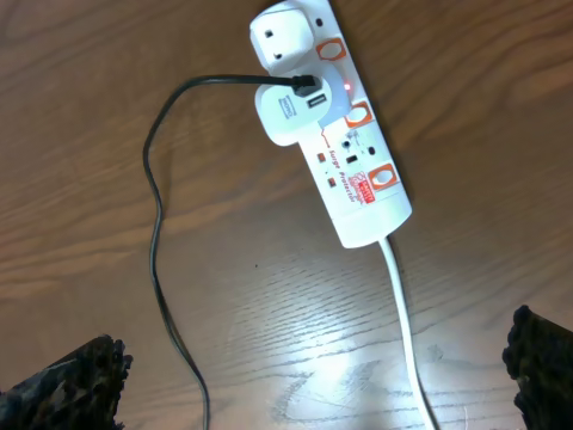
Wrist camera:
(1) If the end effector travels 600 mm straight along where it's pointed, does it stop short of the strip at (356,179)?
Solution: Nope
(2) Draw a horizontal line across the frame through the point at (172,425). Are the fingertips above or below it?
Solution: Above
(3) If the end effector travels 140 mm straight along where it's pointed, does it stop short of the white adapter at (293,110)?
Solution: Yep
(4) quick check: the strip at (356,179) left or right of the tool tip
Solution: Right
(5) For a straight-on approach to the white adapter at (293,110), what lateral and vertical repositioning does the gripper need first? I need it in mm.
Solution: Left by 6 mm, up by 22 mm
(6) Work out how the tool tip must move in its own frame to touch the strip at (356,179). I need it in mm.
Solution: Right by 45 mm, down by 35 mm, forward by 228 mm
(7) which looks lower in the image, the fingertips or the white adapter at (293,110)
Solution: The fingertips
